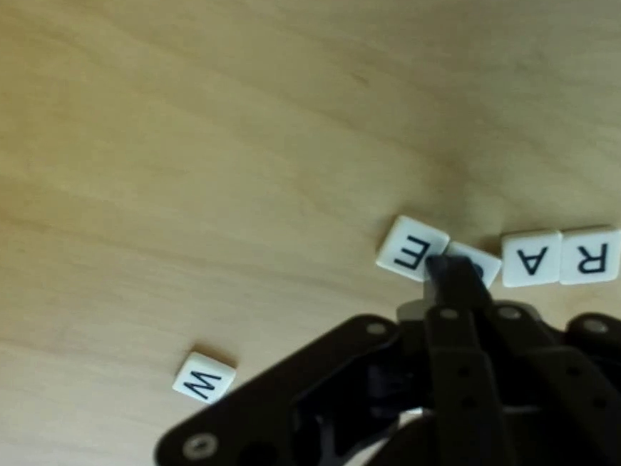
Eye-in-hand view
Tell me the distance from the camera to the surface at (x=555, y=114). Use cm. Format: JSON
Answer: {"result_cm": 14.3}
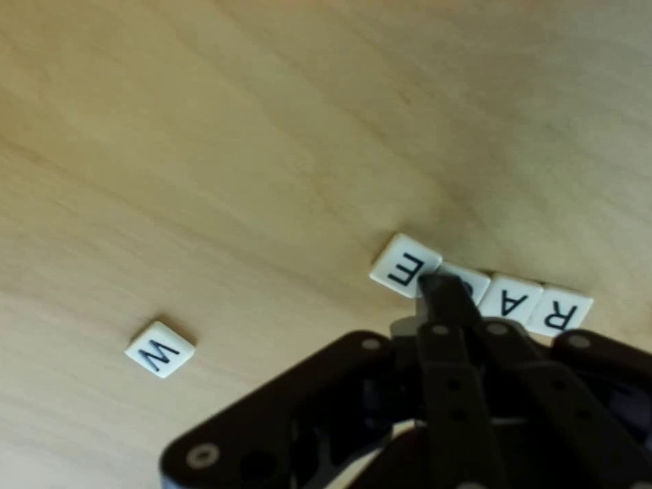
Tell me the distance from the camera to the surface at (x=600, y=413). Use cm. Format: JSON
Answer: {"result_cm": 8.7}
